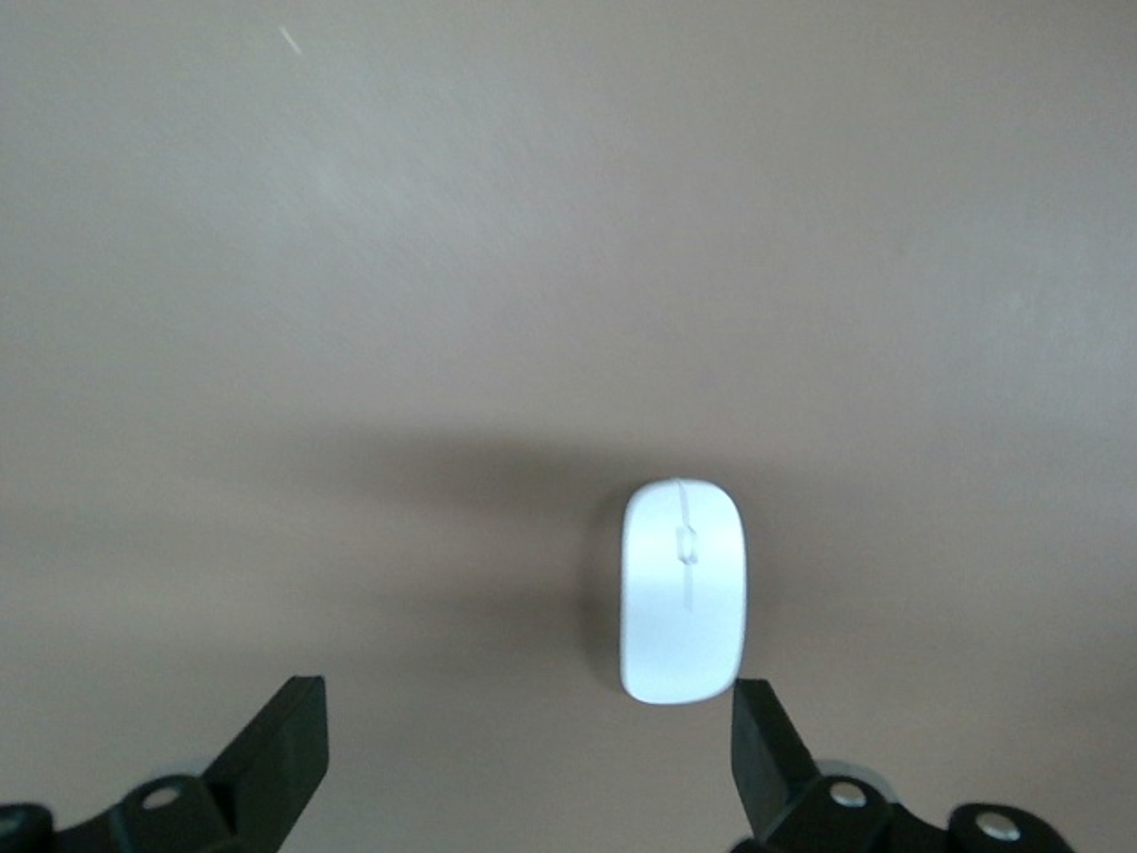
Input: At which pixel can you see a mouse, and how far away, in inches? Not visible? Then just say 'missing'.
Output: (681, 590), 13 inches
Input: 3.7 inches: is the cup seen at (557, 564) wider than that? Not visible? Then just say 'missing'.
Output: missing
